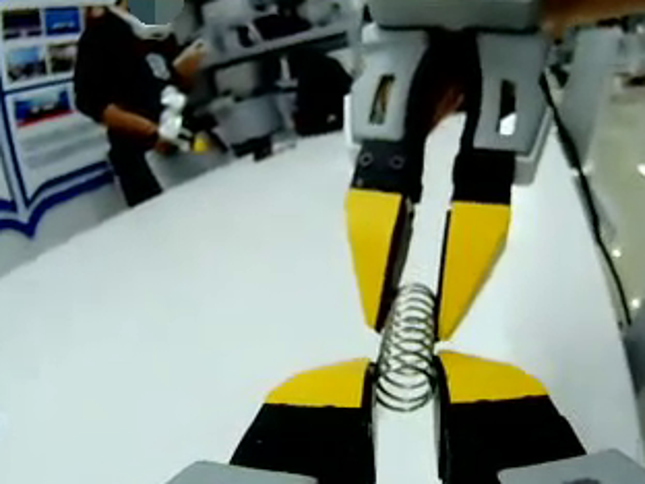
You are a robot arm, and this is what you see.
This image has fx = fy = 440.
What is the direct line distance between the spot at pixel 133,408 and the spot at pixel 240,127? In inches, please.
Roughly 89.0 inches in a straight line.
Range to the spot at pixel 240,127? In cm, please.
The depth is 247.4 centimeters.
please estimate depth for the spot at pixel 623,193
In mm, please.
About 2326 millimeters from the camera.
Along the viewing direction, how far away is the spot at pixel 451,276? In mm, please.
Around 136 millimeters.
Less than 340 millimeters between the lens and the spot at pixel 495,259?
yes
